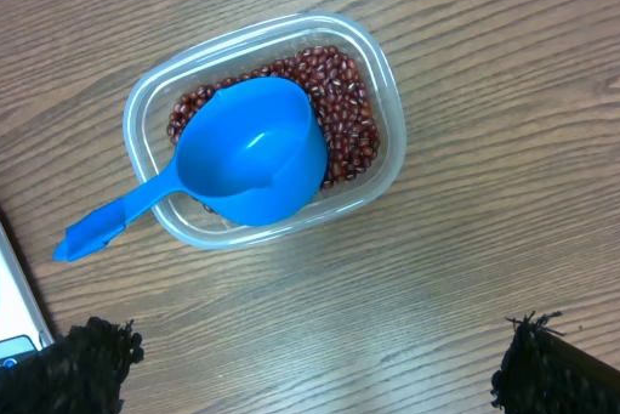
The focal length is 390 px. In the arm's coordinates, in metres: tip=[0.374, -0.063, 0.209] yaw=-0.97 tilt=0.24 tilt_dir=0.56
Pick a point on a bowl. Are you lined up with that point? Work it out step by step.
Bowl: at (222, 58)
Where the gripper would land: (319, 211)
Error right in the picture ≈ -0.057 m
Error up in the picture ≈ 0.089 m
Picture right, in the arm's axes = (cos(yaw), sin(yaw)) = (cos(-0.97), sin(-0.97)) = (0.565, -0.825)
Picture up, in the arm's axes = (-sin(yaw), cos(yaw)) = (0.825, 0.565)
Move = error right · picture right + error up · picture up = -0.057 · (0.565, -0.825) + 0.089 · (0.825, 0.565) = (0.041, 0.097) m
New position = tip + move = (0.374, -0.063) + (0.041, 0.097) = (0.415, 0.034) m
Length of the move = √(0.041² + 0.097²) = 0.105 m
Lined up (within 0.02 m)? 0.105 ≥ 0.02, so no
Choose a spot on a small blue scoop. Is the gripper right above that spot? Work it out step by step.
Small blue scoop: at (246, 165)
Where the gripper would land: (319, 211)
Error right in the picture ≈ -0.049 m
Error up in the picture ≈ 0.024 m
Picture right, in the arm's axes = (cos(yaw), sin(yaw)) = (cos(-0.97), sin(-0.97)) = (0.565, -0.825)
Picture up, in the arm's axes = (-sin(yaw), cos(yaw)) = (0.825, 0.565)
Move = error right · picture right + error up · picture up = -0.049 · (0.565, -0.825) + 0.024 · (0.825, 0.565) = (-0.008, 0.054) m
New position = tip + move = (0.374, -0.063) + (-0.008, 0.054) = (0.366, -0.009) m
Length of the move = √((-0.008)² + 0.054²) = 0.055 m
Lined up (within 0.02 m)? 0.055 ≥ 0.02, so no
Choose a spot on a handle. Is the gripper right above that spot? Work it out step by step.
Handle: at (90, 232)
Where the gripper would land: (319, 211)
Error right in the picture ≈ -0.130 m
Error up in the picture ≈ -0.010 m
Picture right, in the arm's axes = (cos(yaw), sin(yaw)) = (cos(-0.97), sin(-0.97)) = (0.565, -0.825)
Picture up, in the arm's axes = (-sin(yaw), cos(yaw)) = (0.825, 0.565)
Move = error right · picture right + error up · picture up = -0.130 · (0.565, -0.825) + (-0.010) · (0.825, 0.565) = (-0.082, 0.102) m
New position = tip + move = (0.374, -0.063) + (-0.082, 0.102) = (0.292, 0.039) m
Length of the move = √((-0.082)² + 0.102²) = 0.131 m
Lined up (within 0.02 m)? 0.131 ≥ 0.02, so no
